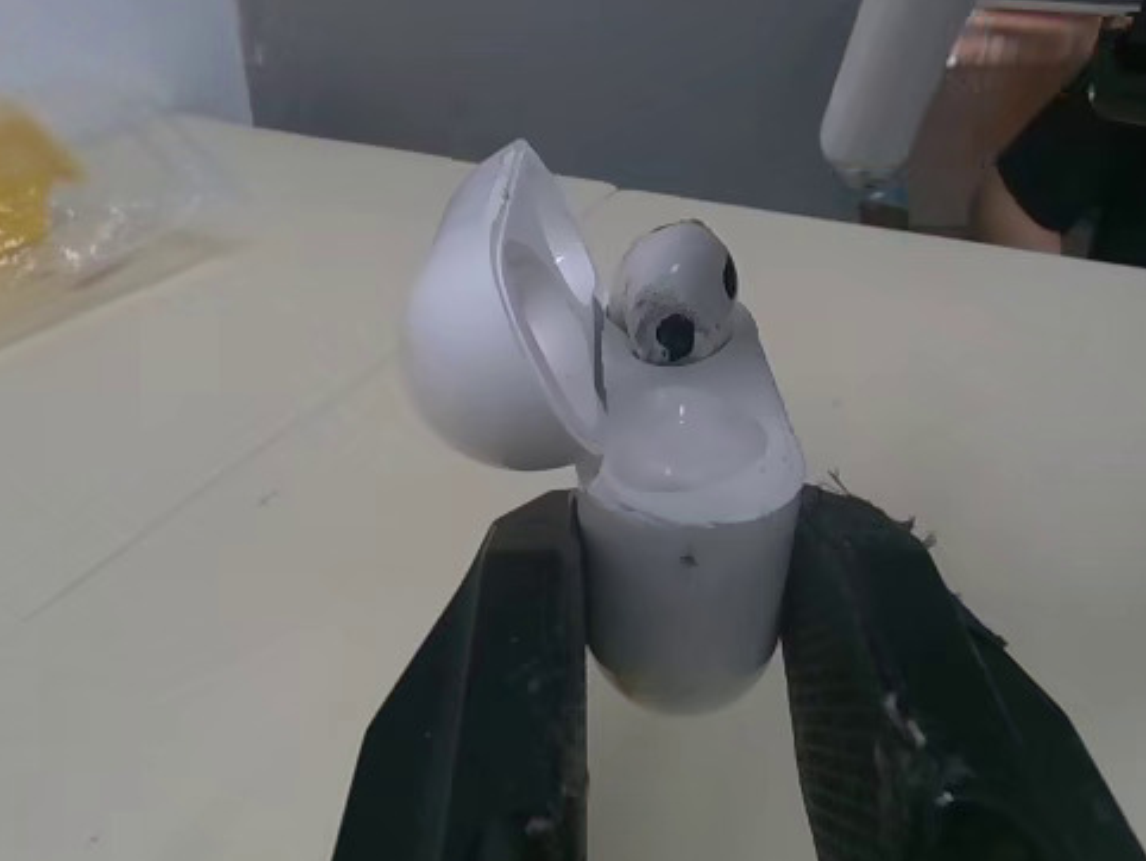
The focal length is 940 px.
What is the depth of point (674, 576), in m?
0.080
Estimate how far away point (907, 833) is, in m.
0.061
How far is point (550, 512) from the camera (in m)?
0.087
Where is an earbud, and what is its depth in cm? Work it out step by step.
Pixel: (676, 279)
Endpoints: (671, 224), (671, 365)
Span in pixels = 365 − 224 = 141 px
Actual span ≈ 1.3 cm
Distance from the camera = focal length × actual span ÷ span in pixels = 940 × 1.3 ÷ 141 = 8.7 cm
